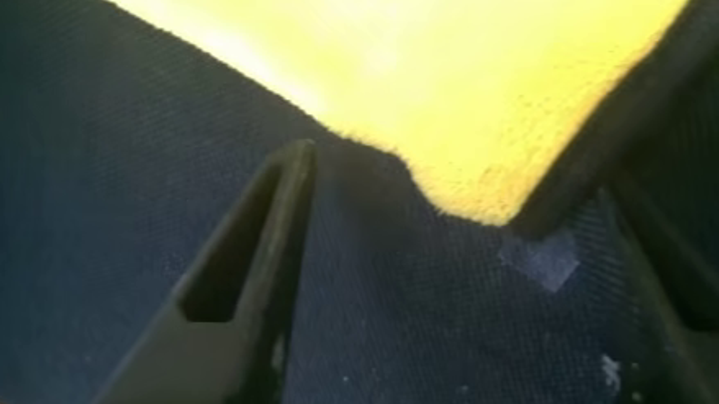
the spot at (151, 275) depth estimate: 0.18 metres.
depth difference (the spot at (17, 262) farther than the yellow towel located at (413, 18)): 0.08 metres.
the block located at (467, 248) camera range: Block not found.
